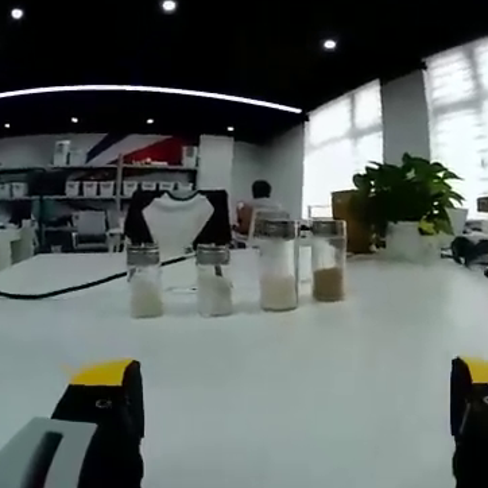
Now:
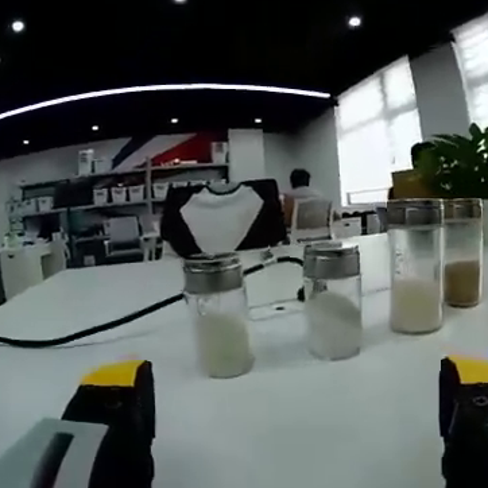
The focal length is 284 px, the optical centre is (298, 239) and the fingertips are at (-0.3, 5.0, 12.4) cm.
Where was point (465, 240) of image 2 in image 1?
[338, 253]
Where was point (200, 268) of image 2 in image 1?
[136, 251]
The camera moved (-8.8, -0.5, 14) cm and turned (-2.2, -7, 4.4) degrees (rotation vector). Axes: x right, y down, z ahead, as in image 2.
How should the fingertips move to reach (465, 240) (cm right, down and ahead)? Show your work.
In image 1: (338, 253)
Lens distortion: too large to triangulate
Estimated depth ≈ 27.8 cm
Right of the camera ≈ 18.7 cm
Down from the camera ≈ 0.1 cm
From the fingertips = (right, down, depth) − fingertips = (18.7, 0.1, 27.8) − (-0.3, 5.0, 12.4) = (19.0, -4.9, 15.4) cm
Between the fingers? no
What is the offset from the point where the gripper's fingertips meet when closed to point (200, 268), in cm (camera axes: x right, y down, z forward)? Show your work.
In image 1: (136, 251)
Lens distortion: too large to triangulate
Estimated depth ≈ 18.3 cm
Right of the camera ≈ -6.7 cm
Down from the camera ≈ 2.0 cm
From the fingertips = (right, down, depth) − fingertips = (-6.7, 2.0, 18.3) − (-0.3, 5.0, 12.4) = (-6.4, -3.0, 5.9) cm
Between the fingers? no
